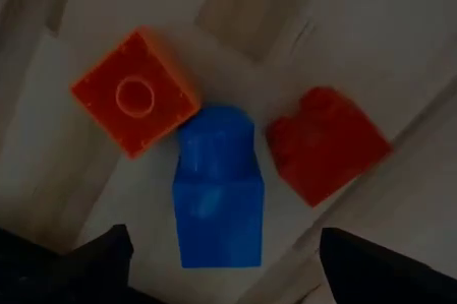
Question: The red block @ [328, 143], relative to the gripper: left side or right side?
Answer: I'd say right.

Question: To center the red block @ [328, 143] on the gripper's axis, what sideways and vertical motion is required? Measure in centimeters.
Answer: Shift 3.1 cm right and 3.2 cm up.

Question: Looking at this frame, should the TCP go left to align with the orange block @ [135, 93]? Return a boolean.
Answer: True

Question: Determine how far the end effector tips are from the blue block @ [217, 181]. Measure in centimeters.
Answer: 2.1 cm.

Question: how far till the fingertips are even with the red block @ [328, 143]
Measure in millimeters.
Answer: Estimated 8 mm.

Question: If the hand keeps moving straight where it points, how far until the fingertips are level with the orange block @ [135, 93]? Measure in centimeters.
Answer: 1.5 cm forward.

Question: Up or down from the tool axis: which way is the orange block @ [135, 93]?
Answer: Shift up.

